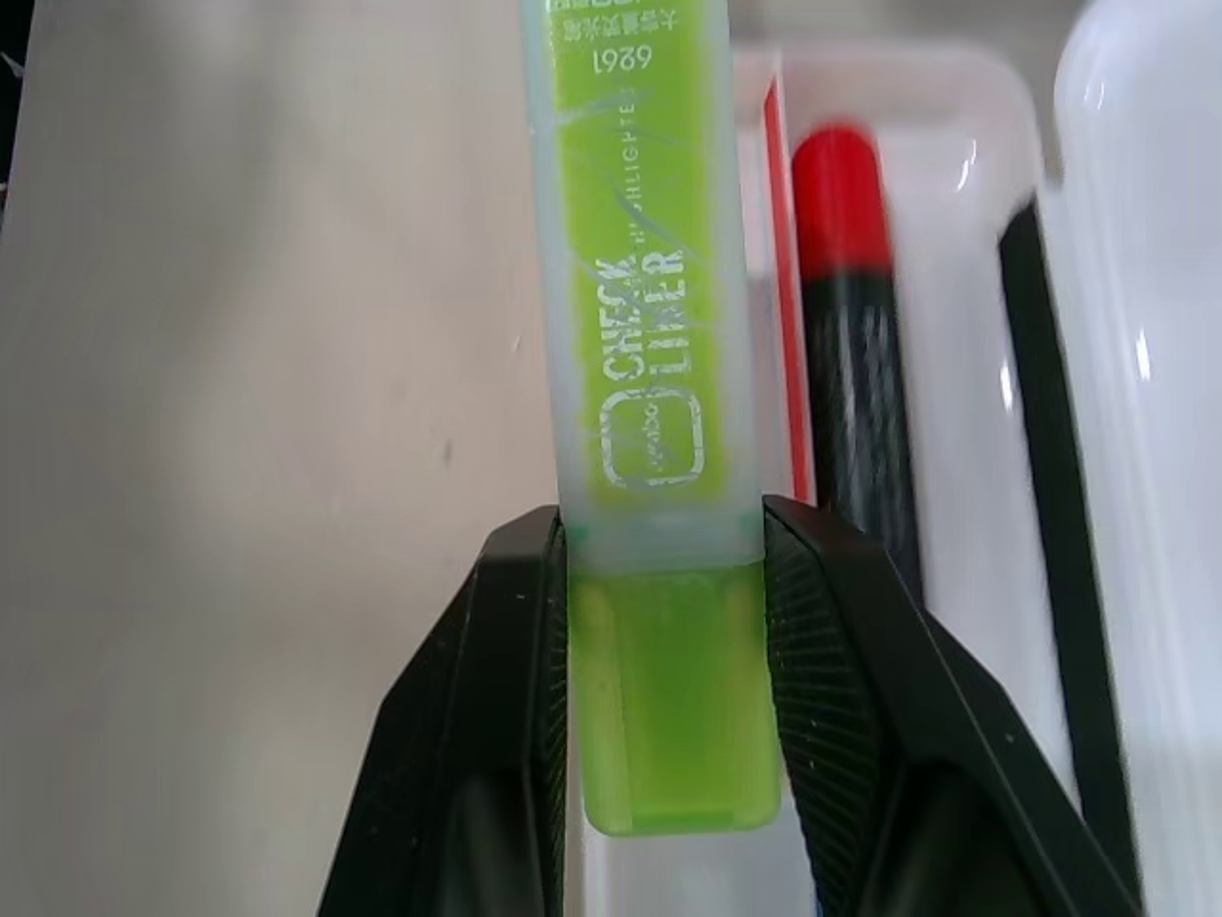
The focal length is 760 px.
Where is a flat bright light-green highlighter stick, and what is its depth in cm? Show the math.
Pixel: (638, 306)
Endpoints: (554, 421), (753, 406)
Size in the image = √((753 − 554)² + (421 − 406)²) = 200 px
Physical size ≈ 2.3 cm
Distance = focal length × physical size ÷ size in the image = 760 × 2.3 ÷ 200 = 8.7 cm
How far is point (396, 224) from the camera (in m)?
0.15
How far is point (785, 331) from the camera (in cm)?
14.0
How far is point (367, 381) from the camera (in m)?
0.14
